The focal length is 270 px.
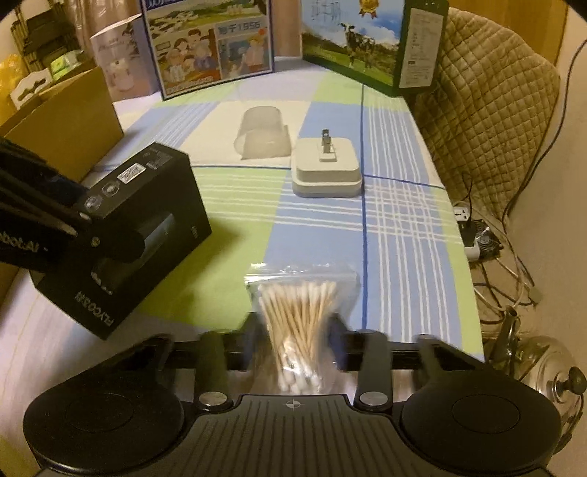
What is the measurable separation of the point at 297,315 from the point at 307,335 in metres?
0.01

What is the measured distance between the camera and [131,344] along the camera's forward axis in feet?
0.54

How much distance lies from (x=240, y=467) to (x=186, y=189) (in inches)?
6.68

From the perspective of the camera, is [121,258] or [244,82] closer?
[121,258]

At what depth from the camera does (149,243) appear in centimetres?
16.1

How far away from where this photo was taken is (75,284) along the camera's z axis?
118 millimetres

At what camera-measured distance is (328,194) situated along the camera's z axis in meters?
0.24

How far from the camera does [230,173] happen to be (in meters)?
0.27

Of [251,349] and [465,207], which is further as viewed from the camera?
[465,207]

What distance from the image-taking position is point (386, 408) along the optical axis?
0.177 feet

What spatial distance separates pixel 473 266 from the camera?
55.3cm

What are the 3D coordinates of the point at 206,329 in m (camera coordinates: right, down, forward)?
(-0.058, 0.051, 0.173)

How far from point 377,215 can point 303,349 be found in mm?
147

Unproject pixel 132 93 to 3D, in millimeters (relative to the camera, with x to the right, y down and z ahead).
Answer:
(-343, -343, 439)

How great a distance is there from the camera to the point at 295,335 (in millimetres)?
131

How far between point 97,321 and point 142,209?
0.273ft

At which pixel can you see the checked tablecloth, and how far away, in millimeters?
(404,220), 226 millimeters

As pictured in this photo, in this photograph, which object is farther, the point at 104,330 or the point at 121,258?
the point at 104,330
